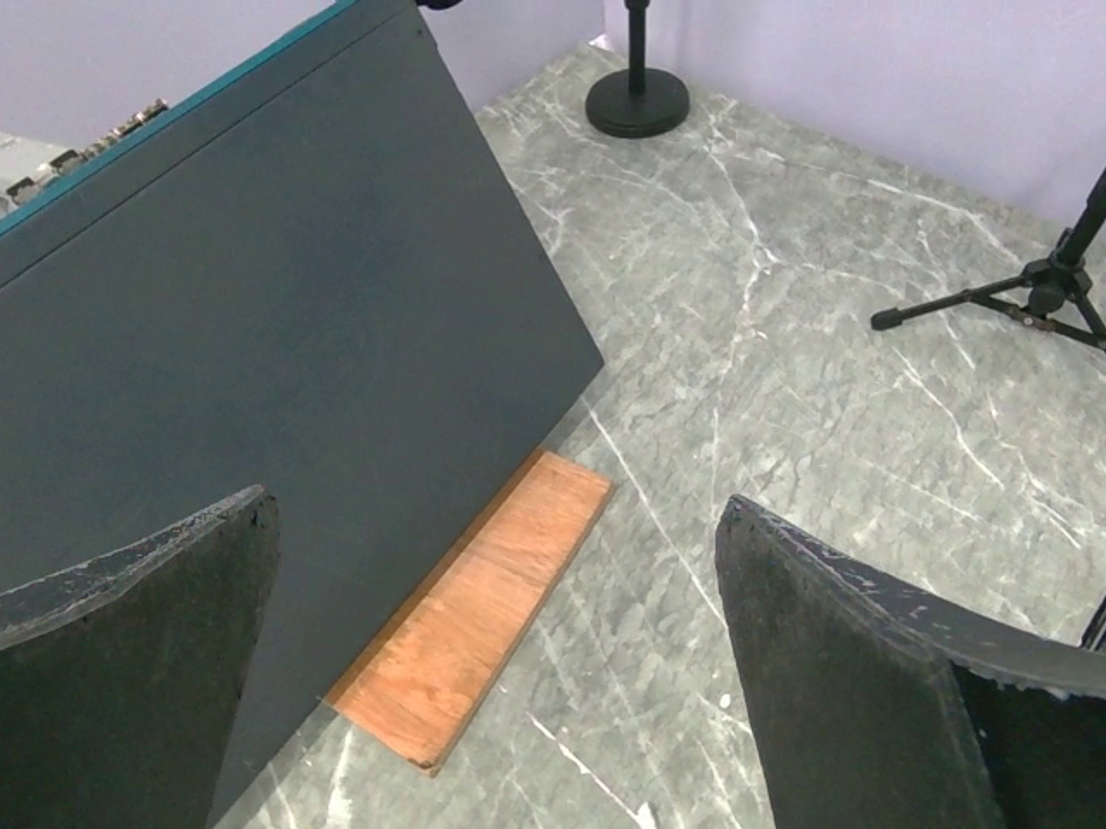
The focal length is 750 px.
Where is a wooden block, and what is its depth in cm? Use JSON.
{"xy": [413, 686], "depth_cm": 45.3}
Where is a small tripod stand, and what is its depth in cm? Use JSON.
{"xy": [1055, 280], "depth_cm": 51.9}
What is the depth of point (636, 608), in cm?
47.9
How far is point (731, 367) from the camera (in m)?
0.582
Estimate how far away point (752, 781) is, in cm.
41.4
